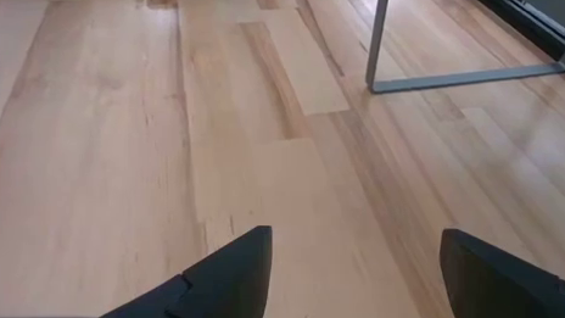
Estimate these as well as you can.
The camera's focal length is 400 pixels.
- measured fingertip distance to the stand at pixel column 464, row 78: 12.7 inches
